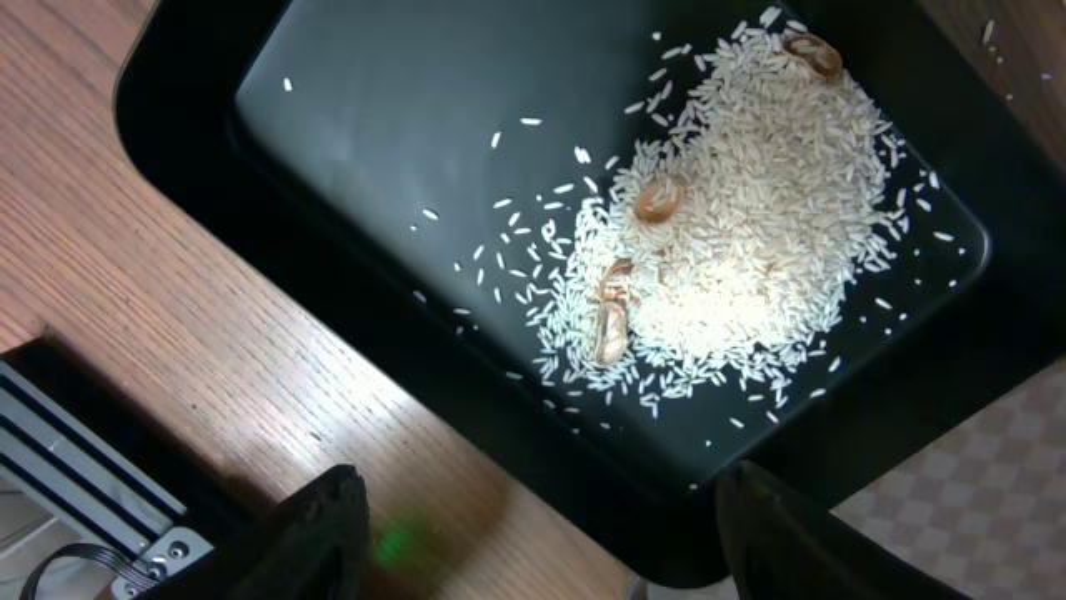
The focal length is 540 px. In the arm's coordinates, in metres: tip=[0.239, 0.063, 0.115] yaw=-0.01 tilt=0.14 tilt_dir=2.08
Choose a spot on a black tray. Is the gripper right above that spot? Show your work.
Black tray: at (308, 169)
Spot straight below the gripper: (558, 285)
Gap right in the image ≈ -0.095 m
Gap up in the image ≈ 0.042 m
Image right, in the arm's axes = (cos(yaw), sin(yaw)) = (cos(-0.01), sin(-0.01)) = (1.000, -0.010)
Image up, in the arm's axes = (-sin(yaw), cos(yaw)) = (0.010, 1.000)
Move = gap right × image right + gap up × image up = -0.095 × (1.000, -0.010) + 0.042 × (0.010, 1.000) = (-0.095, 0.043) m
Goal = tip + move = (0.239, 0.063) + (-0.095, 0.043) = (0.144, 0.106) m
Length of the move = √((-0.095)² + 0.043²) = 0.104 m
Lined up (within 0.02 m)? 0.104 ≥ 0.02, so no
